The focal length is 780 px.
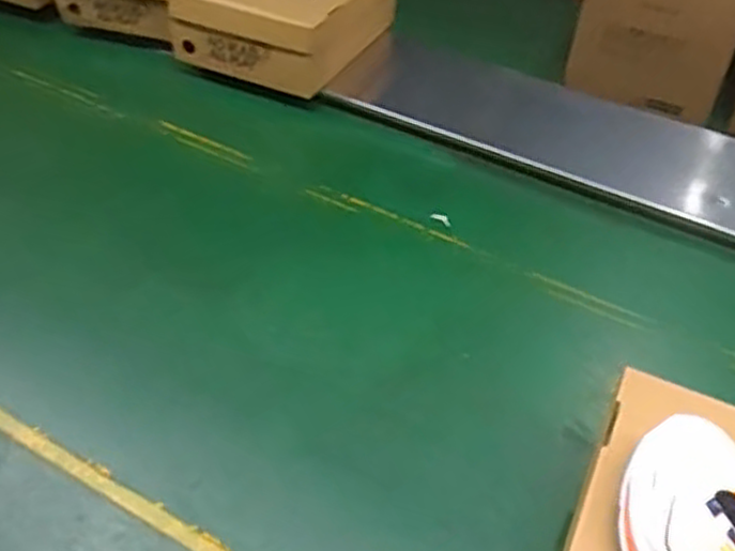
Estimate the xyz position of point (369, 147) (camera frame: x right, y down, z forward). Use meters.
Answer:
(0.003, -0.191, 1.138)

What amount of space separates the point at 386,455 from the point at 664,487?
25.9cm

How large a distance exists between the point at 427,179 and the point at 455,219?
0.077 metres

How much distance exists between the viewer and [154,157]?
1171 mm

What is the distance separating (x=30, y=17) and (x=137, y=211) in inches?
17.00

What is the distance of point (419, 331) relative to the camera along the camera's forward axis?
0.857 metres

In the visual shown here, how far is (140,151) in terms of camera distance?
3.848 feet

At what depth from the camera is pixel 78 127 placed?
3.834 feet

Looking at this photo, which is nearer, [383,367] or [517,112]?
[383,367]

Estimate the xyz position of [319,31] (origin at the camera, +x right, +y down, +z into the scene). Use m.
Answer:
(-0.069, -0.349, 1.085)

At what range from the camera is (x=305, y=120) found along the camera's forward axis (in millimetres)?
1178

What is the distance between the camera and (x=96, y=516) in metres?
0.678

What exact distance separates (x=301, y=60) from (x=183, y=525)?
0.685m

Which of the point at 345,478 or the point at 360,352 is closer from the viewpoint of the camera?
the point at 345,478

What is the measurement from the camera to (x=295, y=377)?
2.643ft

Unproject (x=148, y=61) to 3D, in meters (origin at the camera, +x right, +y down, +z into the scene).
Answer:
(-0.368, -0.360, 1.284)

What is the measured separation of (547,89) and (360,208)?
1.537ft

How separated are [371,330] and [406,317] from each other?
4.6 cm

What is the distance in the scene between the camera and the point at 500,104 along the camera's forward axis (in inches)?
50.62

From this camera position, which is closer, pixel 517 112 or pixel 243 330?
pixel 243 330

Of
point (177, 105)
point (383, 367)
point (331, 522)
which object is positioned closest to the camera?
point (331, 522)

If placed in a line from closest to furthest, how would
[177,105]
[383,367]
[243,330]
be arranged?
[383,367] → [243,330] → [177,105]

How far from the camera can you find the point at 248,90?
1.210 m
